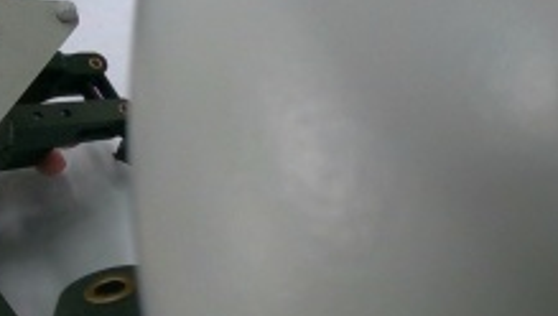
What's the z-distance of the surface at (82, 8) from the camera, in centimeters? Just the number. 36.1
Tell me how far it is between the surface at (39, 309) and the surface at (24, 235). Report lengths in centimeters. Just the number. 3.9
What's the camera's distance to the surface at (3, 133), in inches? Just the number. 8.1
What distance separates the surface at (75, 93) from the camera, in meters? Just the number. 0.248
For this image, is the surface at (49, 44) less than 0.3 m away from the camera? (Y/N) Y
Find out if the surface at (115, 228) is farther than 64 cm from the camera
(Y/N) N
